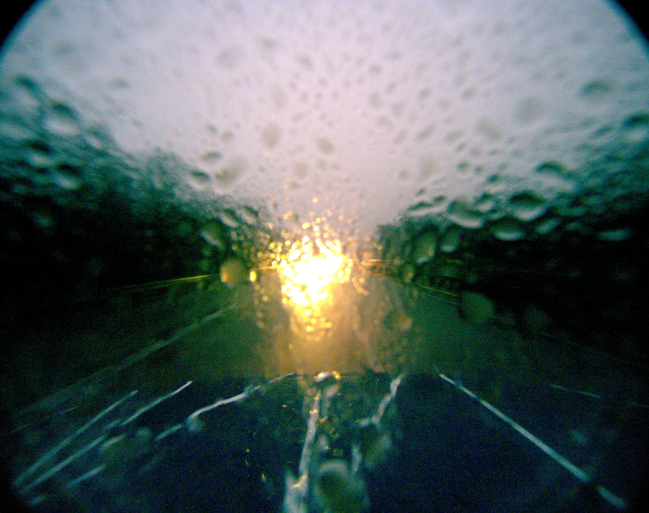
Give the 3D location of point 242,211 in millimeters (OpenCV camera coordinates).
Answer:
(-21084, -11960, 57702)

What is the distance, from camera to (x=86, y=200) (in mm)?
24340

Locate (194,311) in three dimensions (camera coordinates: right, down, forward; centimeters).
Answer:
(-447, 180, 777)

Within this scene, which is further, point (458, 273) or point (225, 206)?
point (225, 206)

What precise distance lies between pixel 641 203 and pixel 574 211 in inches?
420

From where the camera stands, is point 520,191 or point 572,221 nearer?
point 572,221

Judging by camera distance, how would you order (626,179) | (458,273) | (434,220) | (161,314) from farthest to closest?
(434,220) → (626,179) → (458,273) → (161,314)

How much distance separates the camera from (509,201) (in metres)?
46.1

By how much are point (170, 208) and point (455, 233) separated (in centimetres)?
7320

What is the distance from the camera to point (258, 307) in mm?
8139

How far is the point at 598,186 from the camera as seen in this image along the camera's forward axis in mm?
29083

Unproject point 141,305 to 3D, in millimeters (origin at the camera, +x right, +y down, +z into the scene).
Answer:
(-7275, 1856, 9016)

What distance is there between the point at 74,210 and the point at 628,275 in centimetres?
3867

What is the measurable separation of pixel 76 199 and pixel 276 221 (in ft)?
160

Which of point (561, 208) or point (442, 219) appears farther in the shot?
point (442, 219)

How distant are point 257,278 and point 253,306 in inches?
517

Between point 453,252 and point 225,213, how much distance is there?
63.5 m

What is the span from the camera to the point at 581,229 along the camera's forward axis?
28.0 metres

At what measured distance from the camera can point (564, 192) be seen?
34015 millimetres

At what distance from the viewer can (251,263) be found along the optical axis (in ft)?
128

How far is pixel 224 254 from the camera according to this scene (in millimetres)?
26091

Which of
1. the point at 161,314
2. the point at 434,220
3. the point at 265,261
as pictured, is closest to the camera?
the point at 161,314

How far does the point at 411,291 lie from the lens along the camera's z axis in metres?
11.1
